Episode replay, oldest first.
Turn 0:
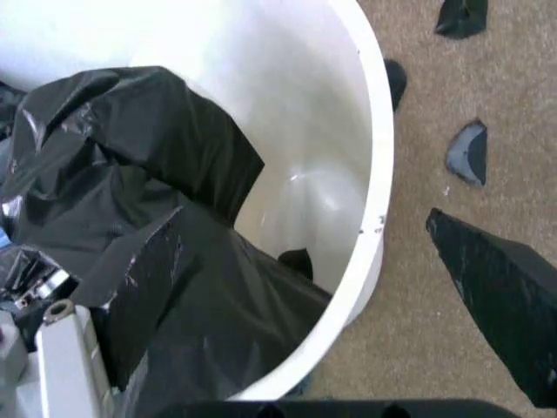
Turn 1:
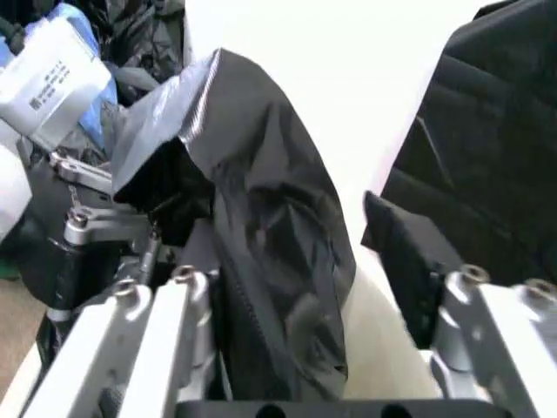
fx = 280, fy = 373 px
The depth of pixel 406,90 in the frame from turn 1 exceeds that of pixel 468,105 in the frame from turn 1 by 8.1 cm.
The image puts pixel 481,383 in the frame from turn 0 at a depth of 30.7 cm.
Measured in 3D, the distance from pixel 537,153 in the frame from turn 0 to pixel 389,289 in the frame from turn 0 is 20.9 cm.
